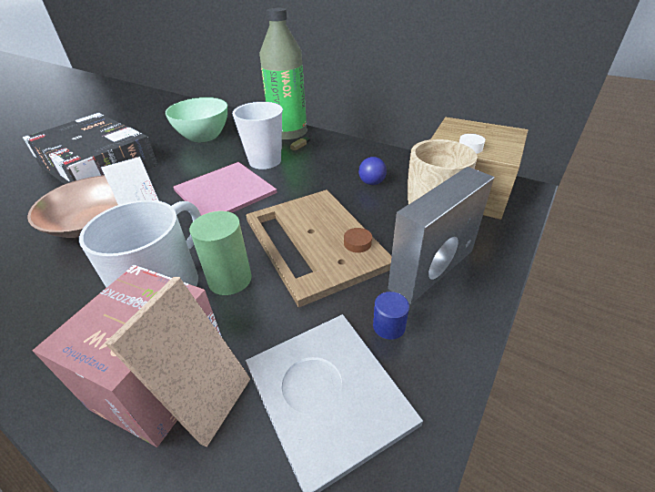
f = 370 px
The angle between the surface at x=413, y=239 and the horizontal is 90°.
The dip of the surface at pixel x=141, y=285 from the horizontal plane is 0°.
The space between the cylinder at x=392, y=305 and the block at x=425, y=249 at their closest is 2.2 centimeters.
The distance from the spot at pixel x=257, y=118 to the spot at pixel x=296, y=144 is 7.6 centimeters.
